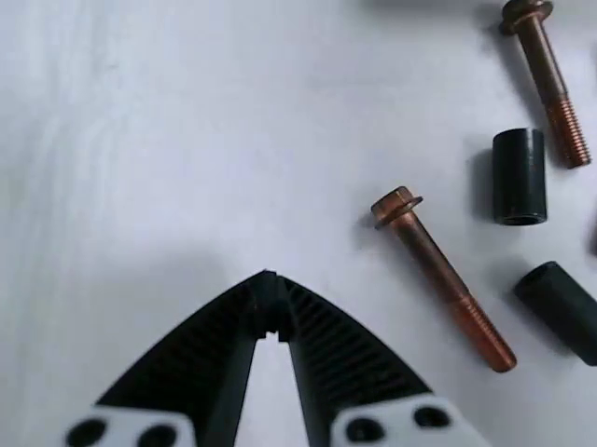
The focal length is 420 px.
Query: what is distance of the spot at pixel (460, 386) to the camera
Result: around 5.9 inches
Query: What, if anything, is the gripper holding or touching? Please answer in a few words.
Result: Nothing visible.
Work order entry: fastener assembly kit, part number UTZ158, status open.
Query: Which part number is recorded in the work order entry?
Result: The part number recorded in the work order entry is UTZ158.
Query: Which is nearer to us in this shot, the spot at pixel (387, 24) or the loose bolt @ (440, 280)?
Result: the loose bolt @ (440, 280)
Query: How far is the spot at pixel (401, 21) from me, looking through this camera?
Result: around 7.5 inches
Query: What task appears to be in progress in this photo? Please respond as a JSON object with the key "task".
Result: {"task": "picking up or sorting small hardware parts from a flat surface"}
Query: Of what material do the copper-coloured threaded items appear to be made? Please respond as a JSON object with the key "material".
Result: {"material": "metal"}
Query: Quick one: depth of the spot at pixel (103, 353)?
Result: around 6.2 inches
